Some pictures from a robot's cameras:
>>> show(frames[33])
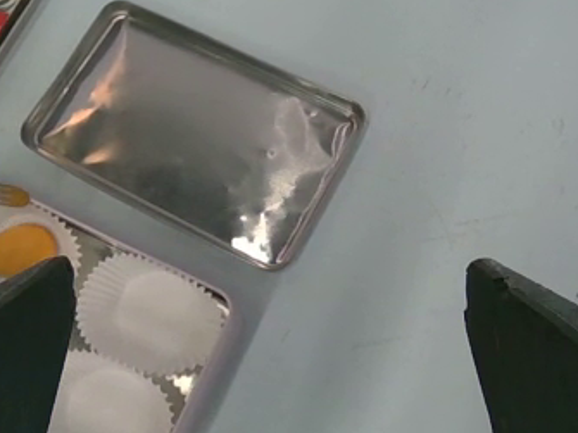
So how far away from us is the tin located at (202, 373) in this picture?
35.3 centimetres
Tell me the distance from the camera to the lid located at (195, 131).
42.2 centimetres
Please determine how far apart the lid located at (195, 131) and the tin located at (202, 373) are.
15.2 centimetres
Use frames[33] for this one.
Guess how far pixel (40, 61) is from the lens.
44.5 centimetres
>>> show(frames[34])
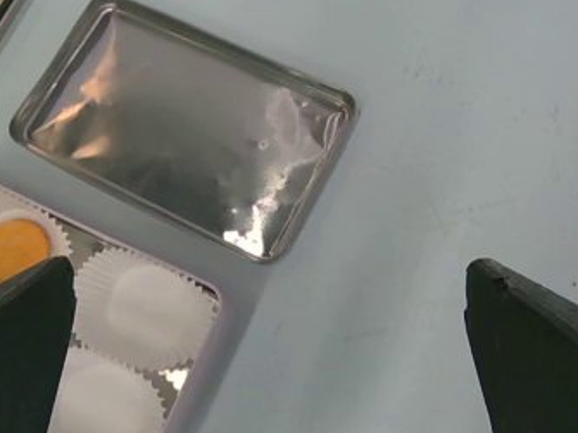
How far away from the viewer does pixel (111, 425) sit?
34.2 centimetres
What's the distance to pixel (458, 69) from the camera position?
41.5 centimetres
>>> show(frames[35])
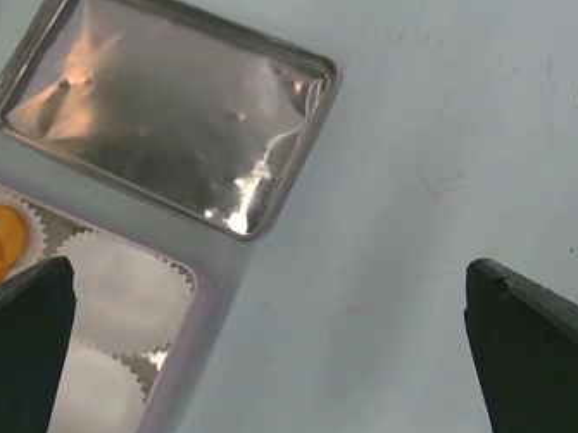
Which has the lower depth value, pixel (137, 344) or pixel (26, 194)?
pixel (137, 344)
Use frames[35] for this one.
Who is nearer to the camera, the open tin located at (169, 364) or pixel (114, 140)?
the open tin located at (169, 364)
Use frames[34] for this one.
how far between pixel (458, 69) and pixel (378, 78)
4.9 centimetres
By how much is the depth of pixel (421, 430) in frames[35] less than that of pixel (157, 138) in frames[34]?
7.4 centimetres
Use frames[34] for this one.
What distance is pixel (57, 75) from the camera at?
43.3 centimetres
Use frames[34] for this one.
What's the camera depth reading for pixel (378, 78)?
41.7 centimetres
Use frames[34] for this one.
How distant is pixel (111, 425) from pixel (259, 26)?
25.6 centimetres
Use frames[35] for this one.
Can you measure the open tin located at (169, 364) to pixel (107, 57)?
19.5 centimetres
